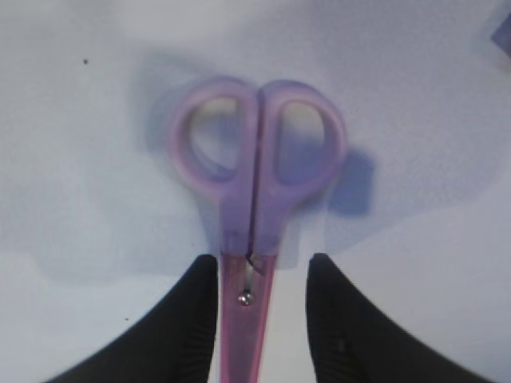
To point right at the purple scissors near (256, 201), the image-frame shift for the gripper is up.
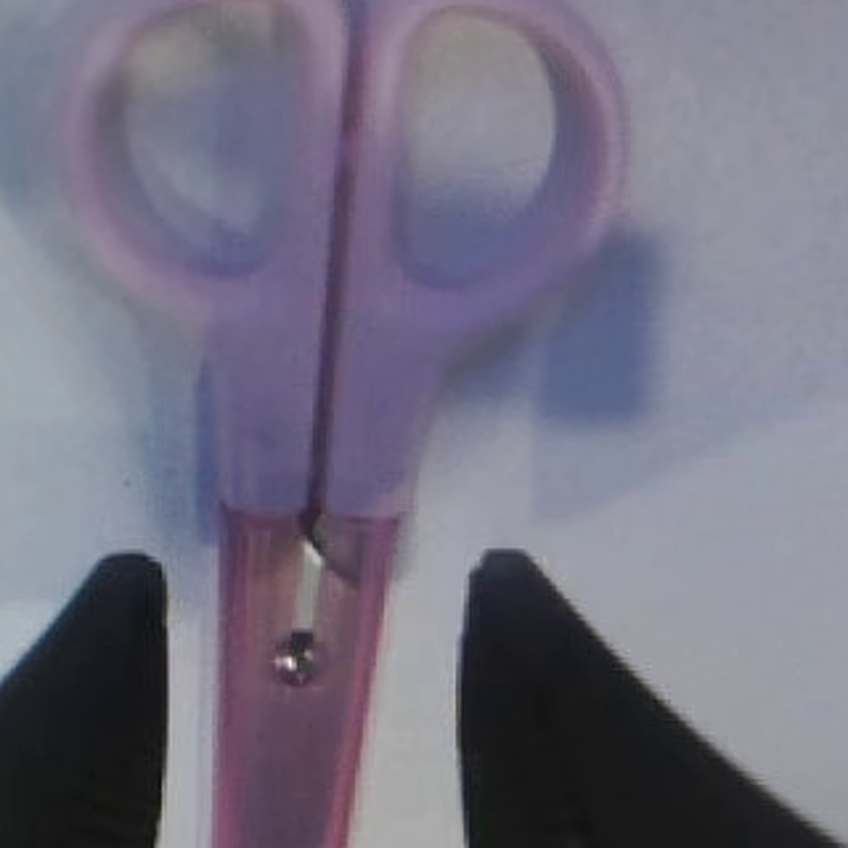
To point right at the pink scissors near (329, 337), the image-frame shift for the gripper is up.
